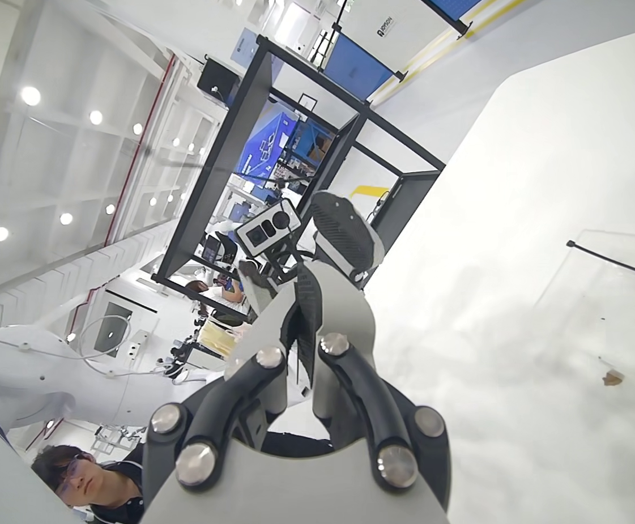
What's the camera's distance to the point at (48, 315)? 123.7 inches
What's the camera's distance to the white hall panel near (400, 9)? 112.1 inches
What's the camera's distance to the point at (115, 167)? 149.6 inches
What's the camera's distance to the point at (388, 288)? 20.2 inches
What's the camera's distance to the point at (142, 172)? 160.3 inches
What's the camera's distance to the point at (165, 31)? 104.0 inches
